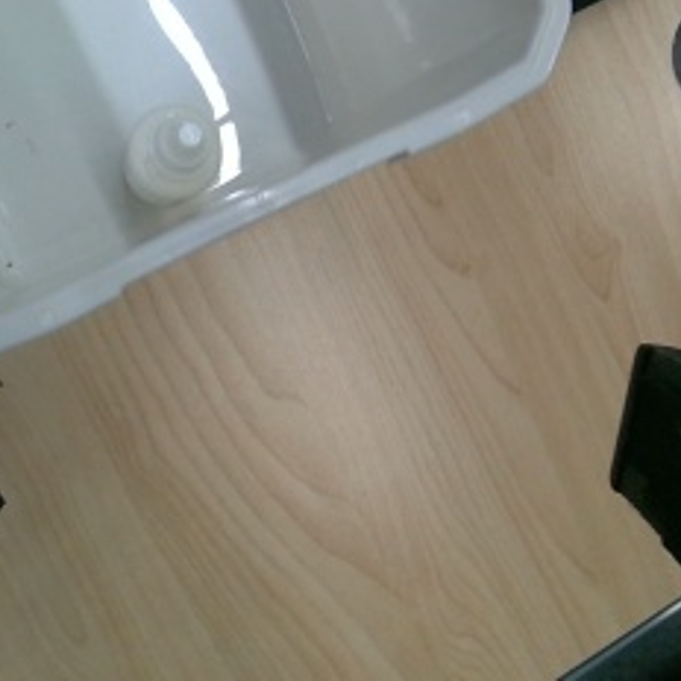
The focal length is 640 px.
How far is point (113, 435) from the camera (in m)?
0.264
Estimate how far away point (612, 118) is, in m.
0.296
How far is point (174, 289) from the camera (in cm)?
26.3
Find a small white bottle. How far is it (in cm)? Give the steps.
Pixel: (174, 157)
Opposite edges: (171, 107), (171, 204)
Span in the image = 204 − 107 = 97 px
Physical span ≈ 3.8 cm
Distance from the camera = focal length × physical span ÷ span in the image = 640 × 3.8 ÷ 97 = 25.1 cm
